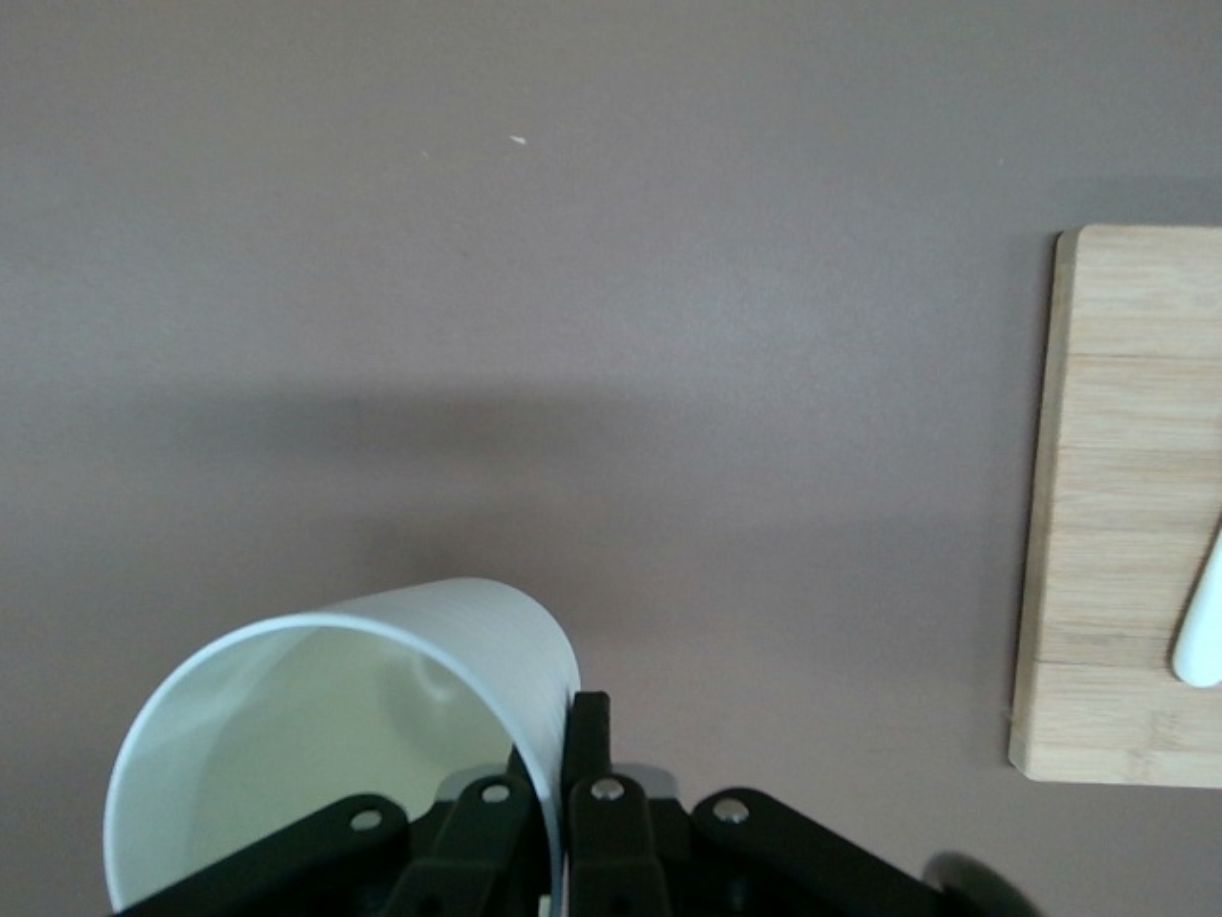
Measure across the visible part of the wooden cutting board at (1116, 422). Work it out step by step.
Real span ≈ 23.7 cm
Opposite edges: (1116, 226), (1116, 782)
Apparent span = 782 - 226 = 556 px
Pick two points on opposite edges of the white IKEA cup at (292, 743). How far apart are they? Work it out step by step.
Real span ≈ 8.1 cm
Opposite edges: (122, 744), (561, 742)
Apparent span = √((561 - 122)² + (744 - 742)²) = 439 px
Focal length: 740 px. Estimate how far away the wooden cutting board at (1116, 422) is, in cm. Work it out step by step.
Distance from the camera = focal length · real span / apparent span = 740 · 23.7 / 556 = 31.5 cm
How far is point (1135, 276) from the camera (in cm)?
29.5
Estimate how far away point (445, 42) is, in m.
0.301
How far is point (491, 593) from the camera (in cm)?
20.3
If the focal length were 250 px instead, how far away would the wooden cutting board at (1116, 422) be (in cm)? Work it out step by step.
Distance from the camera = focal length · real span / apparent span = 250 · 23.7 / 556 = 10.7 cm
